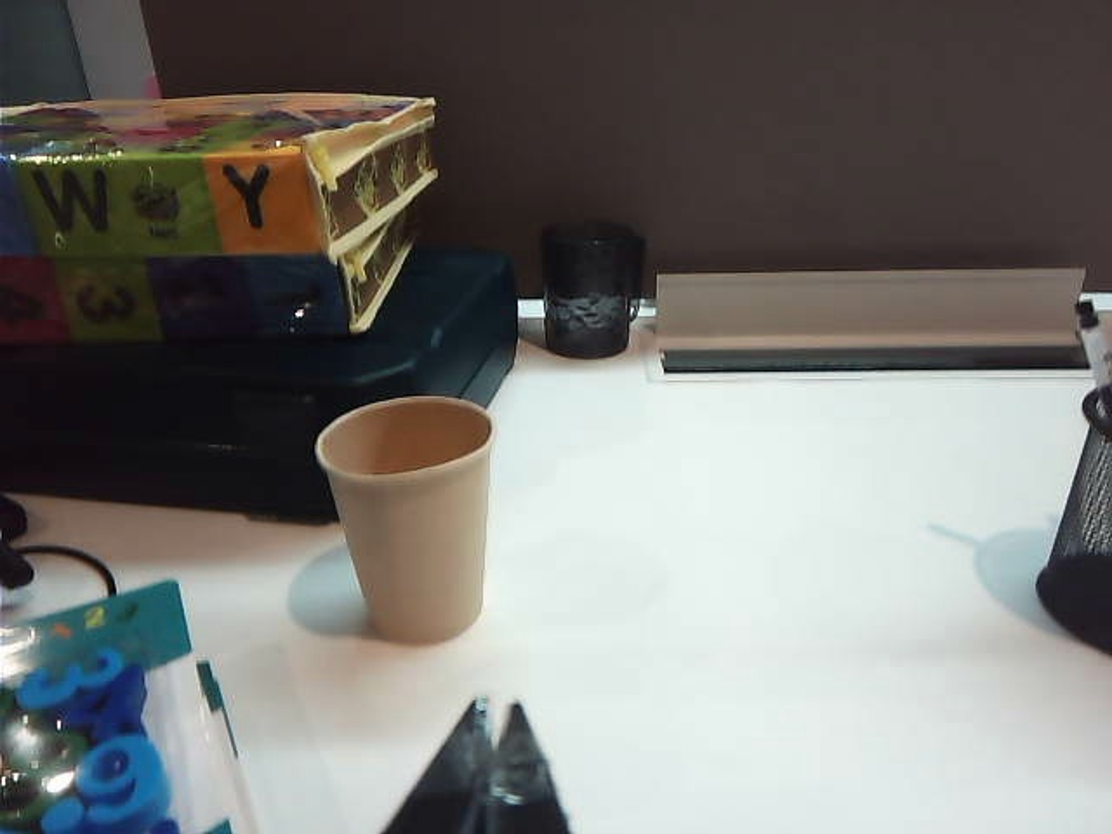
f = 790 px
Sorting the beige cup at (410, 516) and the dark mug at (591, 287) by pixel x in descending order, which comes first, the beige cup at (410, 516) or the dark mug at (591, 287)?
The dark mug

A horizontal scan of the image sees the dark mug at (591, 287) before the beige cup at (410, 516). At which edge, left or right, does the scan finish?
Left

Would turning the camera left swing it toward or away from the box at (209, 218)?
Toward

